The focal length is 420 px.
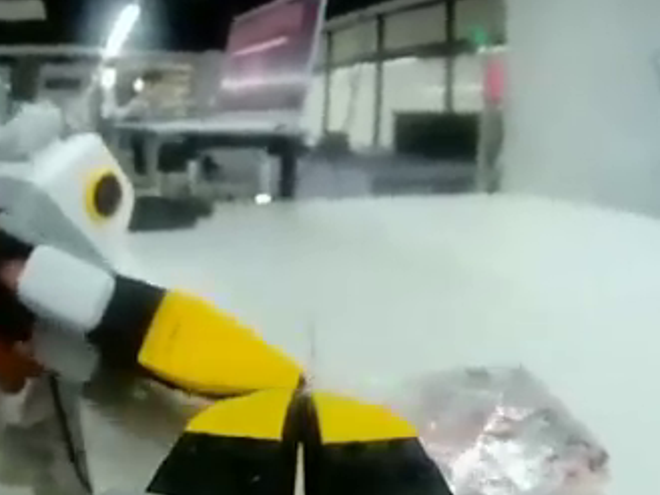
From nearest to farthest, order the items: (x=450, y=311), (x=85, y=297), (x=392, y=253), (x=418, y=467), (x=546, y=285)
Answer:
(x=418, y=467)
(x=85, y=297)
(x=450, y=311)
(x=546, y=285)
(x=392, y=253)

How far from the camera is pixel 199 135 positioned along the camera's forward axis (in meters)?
0.59

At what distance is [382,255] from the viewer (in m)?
0.46

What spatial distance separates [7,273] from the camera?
0.390ft

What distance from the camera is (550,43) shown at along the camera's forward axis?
2.23 m

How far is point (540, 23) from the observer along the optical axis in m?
2.25

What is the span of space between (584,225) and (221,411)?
79.4 centimetres

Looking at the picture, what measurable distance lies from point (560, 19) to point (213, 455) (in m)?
2.94

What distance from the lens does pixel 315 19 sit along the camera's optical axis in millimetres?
633

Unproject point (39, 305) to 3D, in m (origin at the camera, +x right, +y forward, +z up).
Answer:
(-0.096, 0.117, -0.023)

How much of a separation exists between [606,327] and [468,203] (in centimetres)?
67.8

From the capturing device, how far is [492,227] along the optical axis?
25.35 inches

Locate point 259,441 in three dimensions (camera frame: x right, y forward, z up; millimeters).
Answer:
(-15, 92, -46)

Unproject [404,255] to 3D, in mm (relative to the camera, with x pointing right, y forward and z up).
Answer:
(81, 458, -10)

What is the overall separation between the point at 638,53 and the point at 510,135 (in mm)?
1061

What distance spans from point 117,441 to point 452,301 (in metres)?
0.26

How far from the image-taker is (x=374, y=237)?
0.54m

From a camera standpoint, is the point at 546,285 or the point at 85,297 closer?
the point at 85,297

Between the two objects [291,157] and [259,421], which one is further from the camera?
[291,157]

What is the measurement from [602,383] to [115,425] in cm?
24.8

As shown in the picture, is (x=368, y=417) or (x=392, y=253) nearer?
(x=368, y=417)

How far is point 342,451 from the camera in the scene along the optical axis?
0.09 m

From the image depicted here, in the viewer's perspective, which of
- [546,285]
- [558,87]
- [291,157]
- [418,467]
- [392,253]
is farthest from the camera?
[558,87]
